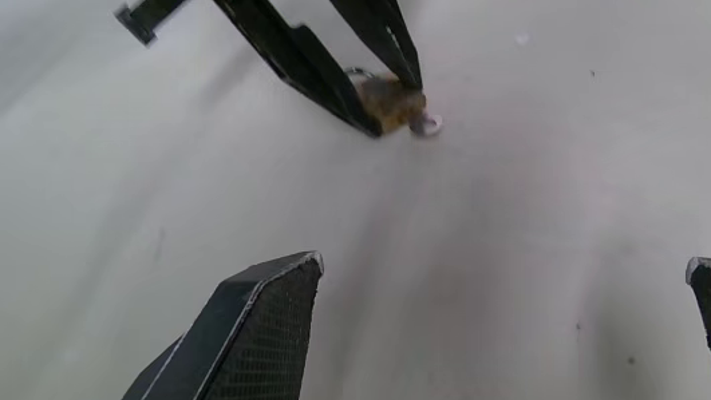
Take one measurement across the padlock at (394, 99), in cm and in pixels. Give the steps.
Actual size: about 1.7 cm
Opposite edges: (371, 115), (409, 90)
Size in the image = sqrt((409 - 371)^2 + (115 - 90)^2) = 45 px
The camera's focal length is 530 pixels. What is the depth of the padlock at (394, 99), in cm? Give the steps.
Depth = focal length * actual size / size in the image = 530 * 1.7 / 45 = 20.0 cm
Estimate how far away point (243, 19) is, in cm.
17.0
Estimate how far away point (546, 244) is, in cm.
15.5
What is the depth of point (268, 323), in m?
0.08
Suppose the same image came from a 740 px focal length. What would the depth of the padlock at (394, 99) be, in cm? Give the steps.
Depth = focal length * actual size / size in the image = 740 * 1.7 / 45 = 28.0 cm
